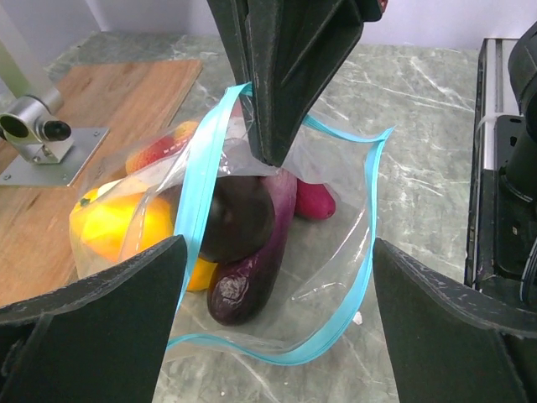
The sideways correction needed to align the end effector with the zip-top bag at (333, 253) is 3.9 centimeters to the right.
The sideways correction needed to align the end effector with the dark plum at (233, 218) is 3.2 centimeters to the left.
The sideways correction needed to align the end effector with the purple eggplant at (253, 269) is 2.2 centimeters to the left.
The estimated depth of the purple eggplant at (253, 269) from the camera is 25.3 centimeters.
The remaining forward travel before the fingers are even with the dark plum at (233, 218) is 5.4 centimeters.
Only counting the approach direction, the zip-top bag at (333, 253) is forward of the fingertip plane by 8.3 centimeters.
